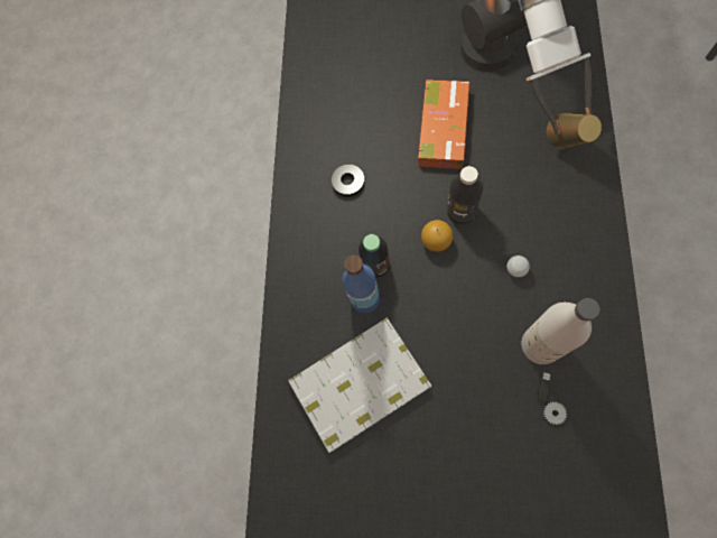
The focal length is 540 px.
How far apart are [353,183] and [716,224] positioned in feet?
4.380

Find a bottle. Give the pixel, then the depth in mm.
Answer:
[374, 254], 1029 mm

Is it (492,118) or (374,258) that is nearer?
(374,258)

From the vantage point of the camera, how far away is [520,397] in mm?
1030

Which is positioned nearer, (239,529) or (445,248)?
(445,248)

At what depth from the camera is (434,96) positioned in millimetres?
1203

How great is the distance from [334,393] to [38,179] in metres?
1.693

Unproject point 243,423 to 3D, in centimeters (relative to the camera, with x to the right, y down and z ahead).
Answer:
(-36.8, 49.4, 174.3)

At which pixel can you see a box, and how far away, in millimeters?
(444,124), 1179 millimeters

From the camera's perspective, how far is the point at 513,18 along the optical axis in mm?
1139

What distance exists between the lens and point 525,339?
101.8 cm

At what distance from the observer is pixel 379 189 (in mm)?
1190

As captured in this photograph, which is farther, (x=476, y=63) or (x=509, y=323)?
(x=476, y=63)

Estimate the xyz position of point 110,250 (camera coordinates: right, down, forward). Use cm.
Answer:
(-90.2, -6.7, 197.7)

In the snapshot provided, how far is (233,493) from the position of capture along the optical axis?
1.680 metres

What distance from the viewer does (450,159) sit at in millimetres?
1153

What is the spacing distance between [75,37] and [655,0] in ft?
7.682

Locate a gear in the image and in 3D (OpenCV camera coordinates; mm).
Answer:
(558,409), at (371, 261, 1009)

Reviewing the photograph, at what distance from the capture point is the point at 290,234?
1.178 m

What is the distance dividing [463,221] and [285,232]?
0.381 meters

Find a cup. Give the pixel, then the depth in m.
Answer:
(574, 130), 1.054 m
